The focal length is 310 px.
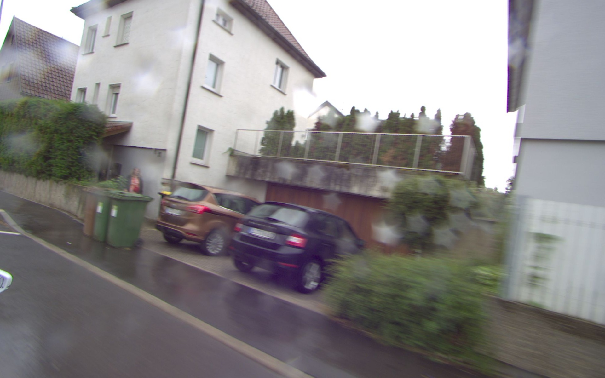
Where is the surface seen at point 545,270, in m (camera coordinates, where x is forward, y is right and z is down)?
(2.95, 2.30, 0.67)

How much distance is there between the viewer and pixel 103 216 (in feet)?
21.3

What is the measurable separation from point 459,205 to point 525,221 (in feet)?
7.17

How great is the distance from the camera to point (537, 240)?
303 cm

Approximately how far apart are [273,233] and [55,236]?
7.54 metres

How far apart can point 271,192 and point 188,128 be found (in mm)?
3672

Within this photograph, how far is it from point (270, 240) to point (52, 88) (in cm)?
2183

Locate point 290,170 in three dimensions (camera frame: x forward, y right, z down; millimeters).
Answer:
(10644, -475, -894)

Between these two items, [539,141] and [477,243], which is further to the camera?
[477,243]

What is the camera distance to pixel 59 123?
353 inches

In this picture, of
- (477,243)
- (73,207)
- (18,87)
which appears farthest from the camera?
(18,87)

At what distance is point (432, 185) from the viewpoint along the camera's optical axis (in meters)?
5.72

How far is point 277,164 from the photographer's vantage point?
1099cm

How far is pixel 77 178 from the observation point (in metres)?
9.00

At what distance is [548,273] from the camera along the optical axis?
2.98 metres

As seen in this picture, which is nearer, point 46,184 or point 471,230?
point 471,230

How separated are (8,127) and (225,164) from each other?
7603 mm

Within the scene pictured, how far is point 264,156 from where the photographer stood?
11.5 meters

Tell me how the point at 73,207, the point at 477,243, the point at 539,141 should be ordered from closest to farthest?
the point at 539,141
the point at 477,243
the point at 73,207

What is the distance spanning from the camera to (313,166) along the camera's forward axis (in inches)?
399

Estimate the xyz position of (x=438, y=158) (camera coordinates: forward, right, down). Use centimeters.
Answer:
(909, 395, -109)

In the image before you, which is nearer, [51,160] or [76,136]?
[76,136]

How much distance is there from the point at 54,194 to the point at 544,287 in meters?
11.5
